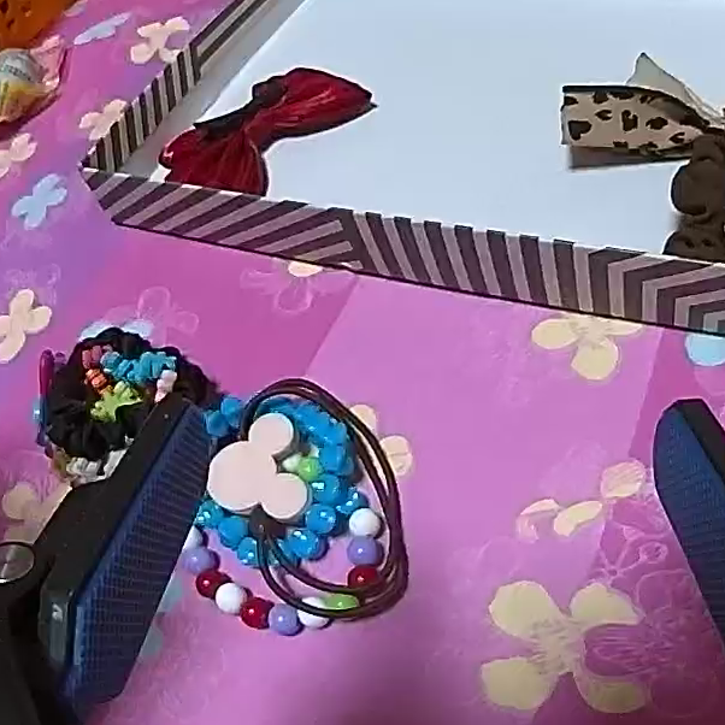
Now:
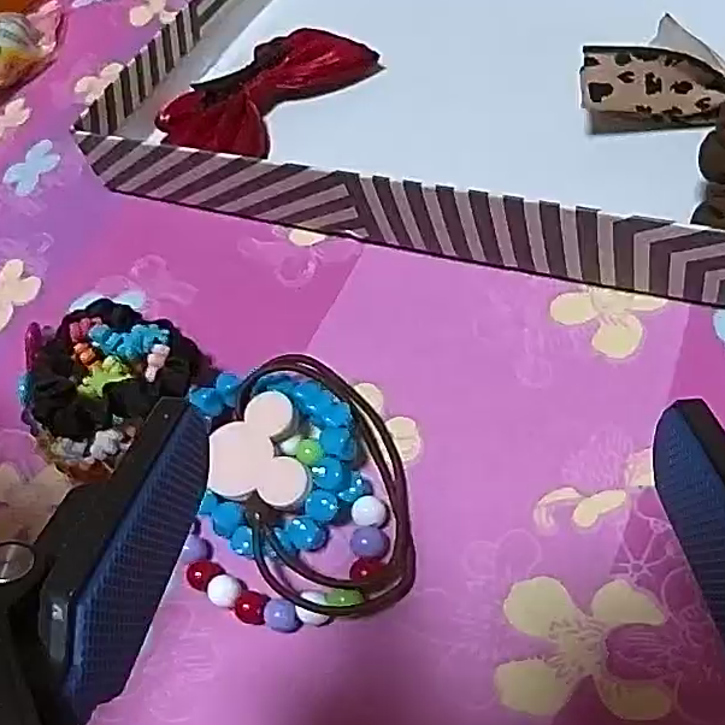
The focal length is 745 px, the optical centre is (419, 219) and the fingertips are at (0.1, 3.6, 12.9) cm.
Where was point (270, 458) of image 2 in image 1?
[273, 474]
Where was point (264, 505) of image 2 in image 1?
[267, 518]
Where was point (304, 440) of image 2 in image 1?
[304, 458]
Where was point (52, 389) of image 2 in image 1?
[66, 413]
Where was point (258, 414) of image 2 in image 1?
[261, 434]
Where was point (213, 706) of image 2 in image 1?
[220, 706]
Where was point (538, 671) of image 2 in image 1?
[521, 668]
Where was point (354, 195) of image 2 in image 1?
[348, 230]
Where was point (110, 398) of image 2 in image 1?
[122, 420]
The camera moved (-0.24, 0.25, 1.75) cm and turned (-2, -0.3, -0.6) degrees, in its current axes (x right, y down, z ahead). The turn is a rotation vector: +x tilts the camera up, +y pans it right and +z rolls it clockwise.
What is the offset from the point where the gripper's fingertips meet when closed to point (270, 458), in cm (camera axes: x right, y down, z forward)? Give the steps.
Same point in image 1: (273, 474)
Lens distortion: too large to triangulate
Depth by eye ≈ 19.9 cm
Right of the camera ≈ -4.2 cm
Down from the camera ≈ 6.7 cm
Offset = (right, down, depth) - fingertips = (-4.2, 6.7, 19.9) - (0.1, 3.6, 12.9) = (-4.3, 3.1, 7.0) cm
Would the fingertips close on that exact spot? no
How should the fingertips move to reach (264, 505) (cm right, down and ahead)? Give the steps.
Same point in image 1: (267, 518)
Lens distortion: too large to triangulate
Depth by eye ≈ 19.3 cm
Right of the camera ≈ -4.3 cm
Down from the camera ≈ 7.9 cm
Offset = (right, down, depth) - fingertips = (-4.3, 7.9, 19.3) - (0.1, 3.6, 12.9) = (-4.4, 4.3, 6.4) cm
Would the fingertips close on that exact spot? no
